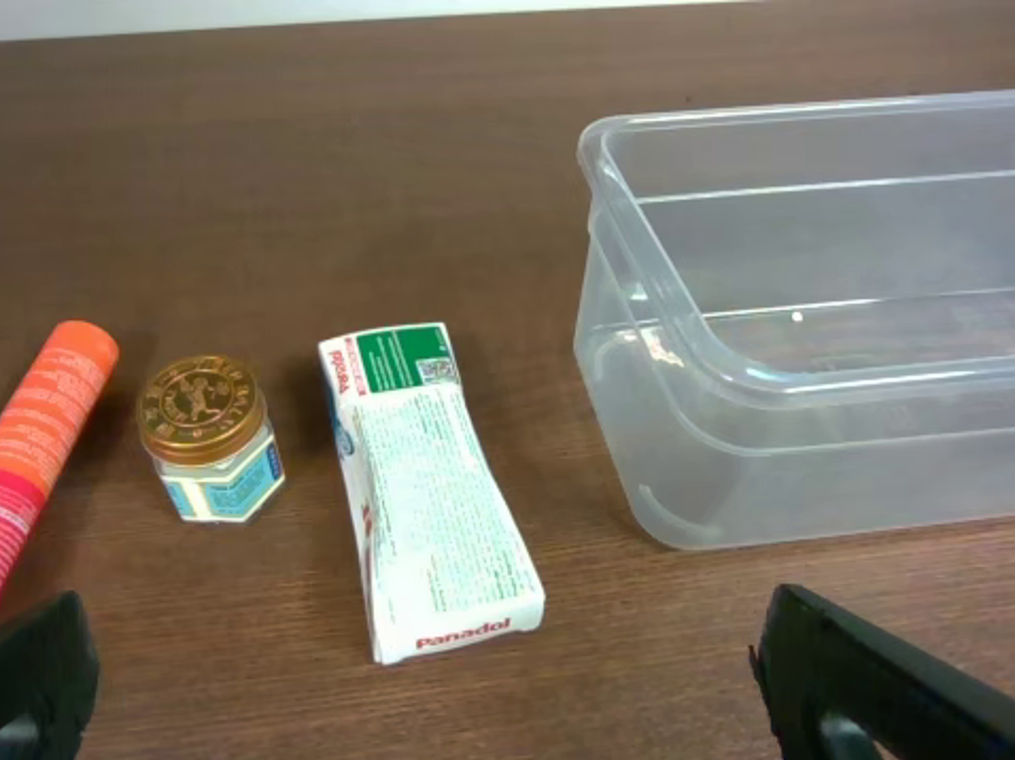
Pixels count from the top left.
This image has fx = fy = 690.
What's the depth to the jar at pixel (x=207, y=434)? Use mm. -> approx. 216 mm
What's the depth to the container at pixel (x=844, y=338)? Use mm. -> approx. 313 mm
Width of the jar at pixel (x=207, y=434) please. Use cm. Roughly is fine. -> approx. 4 cm
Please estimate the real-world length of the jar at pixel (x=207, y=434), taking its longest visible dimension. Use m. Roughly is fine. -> approx. 0.06 m
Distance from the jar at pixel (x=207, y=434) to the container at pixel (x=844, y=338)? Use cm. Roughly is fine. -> approx. 28 cm
